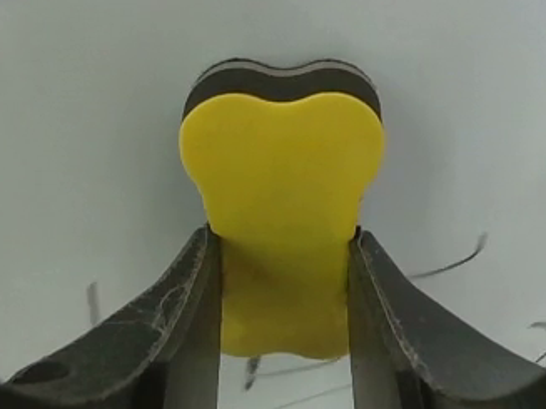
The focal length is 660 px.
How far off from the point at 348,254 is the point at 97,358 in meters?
0.07

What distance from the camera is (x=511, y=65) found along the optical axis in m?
0.14

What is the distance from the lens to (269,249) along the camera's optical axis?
137 mm

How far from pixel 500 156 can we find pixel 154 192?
8.4 centimetres

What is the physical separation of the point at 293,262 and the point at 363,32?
51 mm

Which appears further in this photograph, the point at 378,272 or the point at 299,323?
the point at 299,323

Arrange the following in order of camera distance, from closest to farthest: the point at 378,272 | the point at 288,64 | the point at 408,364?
the point at 408,364 < the point at 378,272 < the point at 288,64

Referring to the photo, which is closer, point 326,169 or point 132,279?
point 326,169

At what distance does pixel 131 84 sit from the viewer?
0.14 meters

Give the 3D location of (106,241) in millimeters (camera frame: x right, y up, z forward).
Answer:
(-40, -9, 158)

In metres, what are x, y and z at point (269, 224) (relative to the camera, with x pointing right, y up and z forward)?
(-0.001, -0.004, 0.133)

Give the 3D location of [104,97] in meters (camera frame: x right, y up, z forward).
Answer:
(-0.036, 0.023, 0.141)

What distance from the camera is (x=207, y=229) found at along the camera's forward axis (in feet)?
0.46

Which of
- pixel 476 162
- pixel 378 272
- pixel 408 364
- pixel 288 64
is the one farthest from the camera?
pixel 476 162

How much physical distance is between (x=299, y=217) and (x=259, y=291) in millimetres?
21

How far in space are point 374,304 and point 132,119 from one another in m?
0.07

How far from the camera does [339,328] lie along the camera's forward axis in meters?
0.15

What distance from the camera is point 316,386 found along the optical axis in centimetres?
18.9

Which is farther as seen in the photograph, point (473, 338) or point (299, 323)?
point (299, 323)

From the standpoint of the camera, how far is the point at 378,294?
106 mm

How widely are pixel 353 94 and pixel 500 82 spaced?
0.05 m

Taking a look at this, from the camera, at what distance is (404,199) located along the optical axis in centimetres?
16.3

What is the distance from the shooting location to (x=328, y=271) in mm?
140
